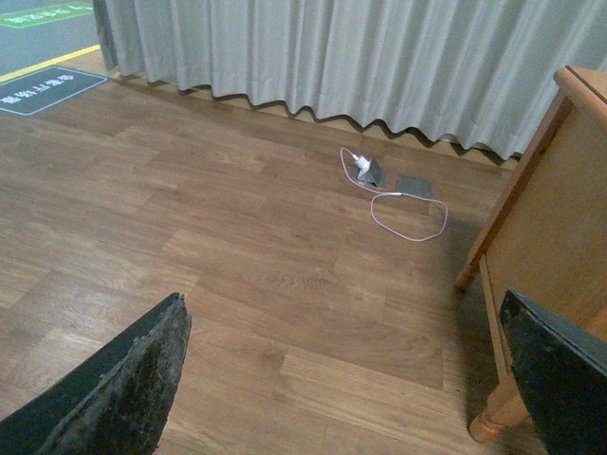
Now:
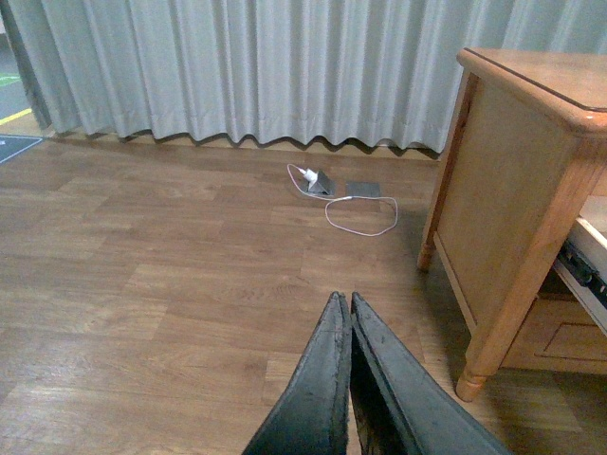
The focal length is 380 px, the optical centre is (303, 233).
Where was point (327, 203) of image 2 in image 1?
[374, 196]
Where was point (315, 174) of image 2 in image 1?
[367, 163]
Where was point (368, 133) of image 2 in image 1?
[432, 125]
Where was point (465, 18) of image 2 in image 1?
[571, 14]
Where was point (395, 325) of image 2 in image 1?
[419, 343]
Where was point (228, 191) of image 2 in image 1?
[276, 165]
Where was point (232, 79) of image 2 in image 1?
[301, 47]
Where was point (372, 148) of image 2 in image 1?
[433, 142]
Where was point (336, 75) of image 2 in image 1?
[410, 59]
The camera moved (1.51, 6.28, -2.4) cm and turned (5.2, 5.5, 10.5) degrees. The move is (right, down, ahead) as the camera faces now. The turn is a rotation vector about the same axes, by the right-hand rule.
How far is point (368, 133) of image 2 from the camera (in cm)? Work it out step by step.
Match in image 1: (432, 125)
Lens distortion: small
Corrected for the turn = (432, 125) rotated by (-5.2, -5.5, -10.5) degrees = (373, 146)
Disparity in y = 146 - 133 = 13 px
Pixels from centre = 146 - 233 = -87 px
Depth = (focal length · move down - pixels from centre · move ahead) / disparity = (380 · 6.28 - (-87) · (-2.4)) / 13 = (2386.4 - 208.8) / 13 = 2177.6 / 13 = 167.5 cm
